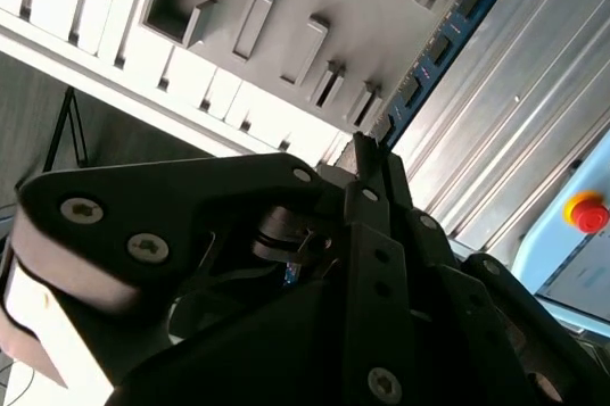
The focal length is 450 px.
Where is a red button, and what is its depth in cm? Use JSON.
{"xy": [590, 215], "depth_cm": 38.6}
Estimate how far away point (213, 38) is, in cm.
36.9
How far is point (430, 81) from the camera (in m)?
0.159
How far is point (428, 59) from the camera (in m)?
0.161
